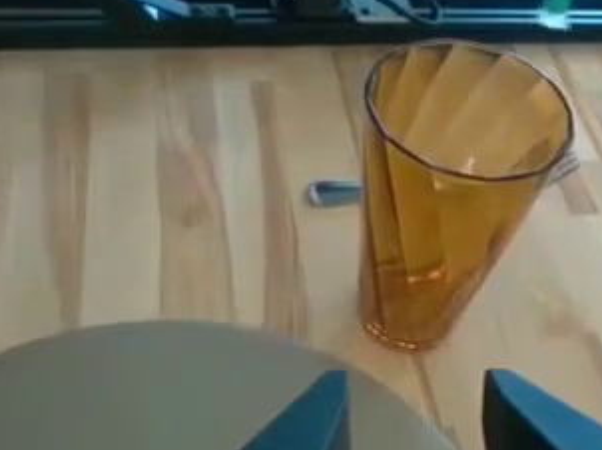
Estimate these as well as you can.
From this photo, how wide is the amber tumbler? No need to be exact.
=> 76 mm
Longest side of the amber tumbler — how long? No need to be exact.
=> 130 mm
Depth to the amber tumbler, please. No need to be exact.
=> 318 mm
